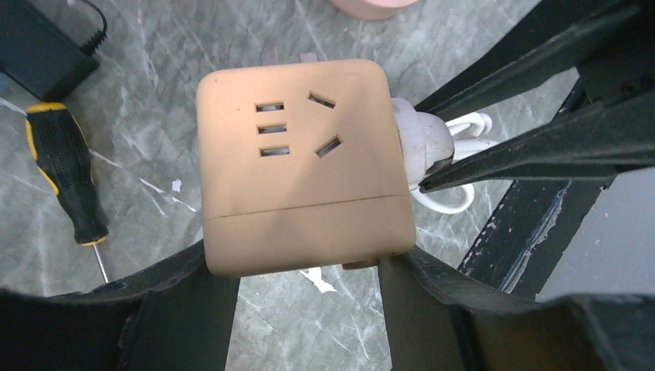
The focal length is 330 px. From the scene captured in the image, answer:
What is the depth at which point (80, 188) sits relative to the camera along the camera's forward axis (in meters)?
0.19

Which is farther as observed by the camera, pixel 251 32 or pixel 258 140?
pixel 251 32

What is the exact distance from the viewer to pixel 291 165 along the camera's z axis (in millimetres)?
87

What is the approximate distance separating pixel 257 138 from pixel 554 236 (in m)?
0.39

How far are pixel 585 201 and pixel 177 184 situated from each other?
41.5cm

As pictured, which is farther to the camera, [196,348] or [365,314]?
[365,314]

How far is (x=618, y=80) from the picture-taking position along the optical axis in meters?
0.12

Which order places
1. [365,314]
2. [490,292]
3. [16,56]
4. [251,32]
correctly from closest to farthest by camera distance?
[490,292]
[16,56]
[251,32]
[365,314]

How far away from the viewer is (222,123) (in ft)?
0.29

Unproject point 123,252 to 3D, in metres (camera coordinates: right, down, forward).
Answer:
(-0.137, 0.044, 0.223)

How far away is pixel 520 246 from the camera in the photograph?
347mm

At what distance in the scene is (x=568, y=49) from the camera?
106 millimetres

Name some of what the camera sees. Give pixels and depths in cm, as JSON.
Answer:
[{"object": "tan cube socket", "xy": [301, 163], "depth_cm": 8.7}]

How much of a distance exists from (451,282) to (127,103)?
0.22 m

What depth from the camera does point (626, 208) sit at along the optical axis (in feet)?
1.30

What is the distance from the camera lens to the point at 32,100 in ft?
0.63

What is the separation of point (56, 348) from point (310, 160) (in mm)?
61

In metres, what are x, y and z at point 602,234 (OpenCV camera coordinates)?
(0.326, 0.056, 0.390)
